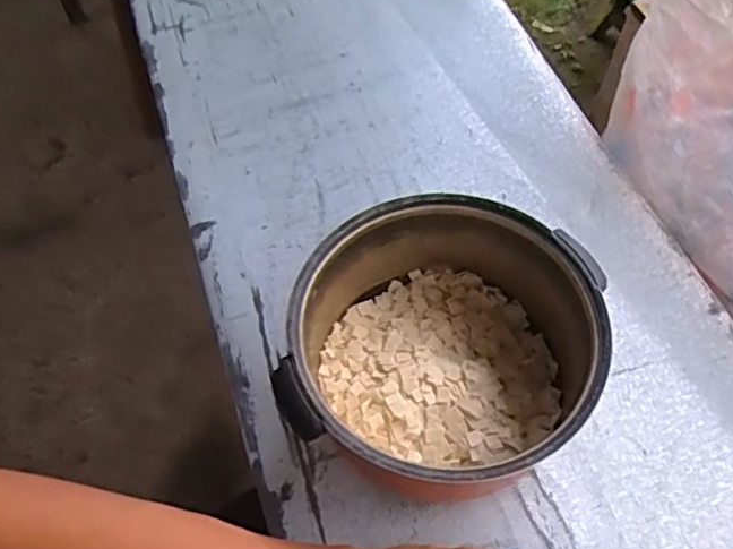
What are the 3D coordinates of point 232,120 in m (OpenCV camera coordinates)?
(-0.143, -0.164, 0.711)

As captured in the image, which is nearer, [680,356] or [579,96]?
[680,356]

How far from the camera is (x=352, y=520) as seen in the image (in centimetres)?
48.9

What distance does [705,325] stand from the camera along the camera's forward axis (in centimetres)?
55.9

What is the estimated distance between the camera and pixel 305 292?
464 mm

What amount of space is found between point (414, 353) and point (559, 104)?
0.35 metres

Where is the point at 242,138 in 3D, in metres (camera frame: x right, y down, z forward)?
(-0.129, -0.141, 0.697)

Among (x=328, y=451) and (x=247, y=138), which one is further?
(x=247, y=138)

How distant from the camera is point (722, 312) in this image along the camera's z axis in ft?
1.85

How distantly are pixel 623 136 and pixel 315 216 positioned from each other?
331 mm

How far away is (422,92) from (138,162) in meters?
1.18

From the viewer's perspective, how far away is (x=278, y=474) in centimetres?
50.5

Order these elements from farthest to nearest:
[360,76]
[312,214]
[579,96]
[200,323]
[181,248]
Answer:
1. [579,96]
2. [181,248]
3. [200,323]
4. [360,76]
5. [312,214]

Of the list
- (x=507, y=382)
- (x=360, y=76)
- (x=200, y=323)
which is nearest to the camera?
(x=507, y=382)

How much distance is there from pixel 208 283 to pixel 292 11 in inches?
15.31

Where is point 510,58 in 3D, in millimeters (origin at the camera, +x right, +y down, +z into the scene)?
(163, -244, 753)

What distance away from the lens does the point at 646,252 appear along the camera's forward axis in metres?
0.60

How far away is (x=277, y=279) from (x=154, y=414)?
0.84m

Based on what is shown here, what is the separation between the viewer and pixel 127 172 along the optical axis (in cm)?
170.0

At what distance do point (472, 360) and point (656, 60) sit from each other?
0.34 meters

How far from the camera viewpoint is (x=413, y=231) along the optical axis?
20.34 inches

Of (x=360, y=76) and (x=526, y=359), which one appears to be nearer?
(x=526, y=359)

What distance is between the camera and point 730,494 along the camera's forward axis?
0.49 meters
